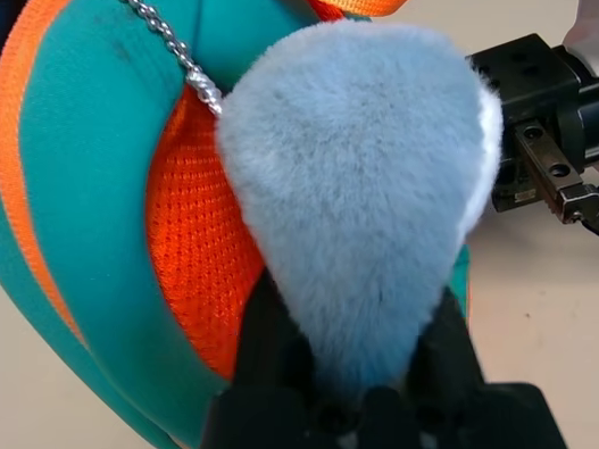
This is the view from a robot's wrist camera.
I want to know how far pixel (431, 363) is from the camera. Answer in millimetres. Roughly is fine. 75
Quick one: pixel (81, 391) or pixel (344, 160), which is farther out from the camera? pixel (81, 391)
The grey plush charm at pixel (367, 186) — depth in millimetres? Roughly is fine. 75
Give me the depth of pixel (239, 397). Answer in millimetres. Roughly is fine. 67
Camera distance of pixel (463, 383) in millimetres? Roughly is fine. 71
is pixel (394, 118) closer than 35 mm to the camera No.
What distance separates pixel (422, 207) from the camera in millimetres? Roughly is fine. 74
